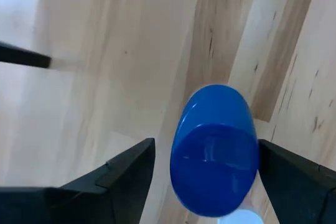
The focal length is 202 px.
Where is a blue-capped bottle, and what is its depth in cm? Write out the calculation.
Location: (215, 158)
Edge pixels: (171, 151), (259, 151)
Apparent size = 259 - 171 = 88 px
Physical size ≈ 3.9 cm
Depth = focal length × physical size / apparent size = 202 × 3.9 / 88 = 9.0 cm
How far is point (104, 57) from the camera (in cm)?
17.8
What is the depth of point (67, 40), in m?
0.178
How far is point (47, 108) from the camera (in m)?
0.188
